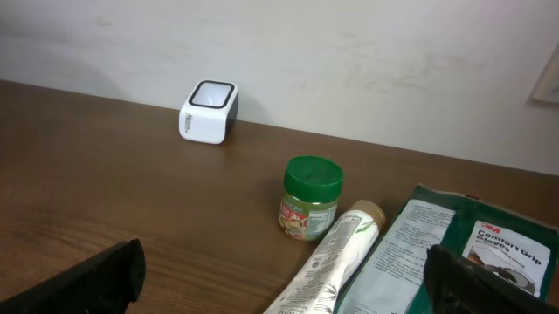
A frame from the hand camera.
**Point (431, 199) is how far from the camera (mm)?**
341 millimetres

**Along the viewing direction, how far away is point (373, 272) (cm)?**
26.8 centimetres

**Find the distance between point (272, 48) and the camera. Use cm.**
57.2 centimetres

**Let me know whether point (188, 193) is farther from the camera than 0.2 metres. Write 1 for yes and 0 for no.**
1

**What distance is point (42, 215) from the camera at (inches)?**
13.2 inches

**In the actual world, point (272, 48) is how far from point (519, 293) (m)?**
0.569 metres

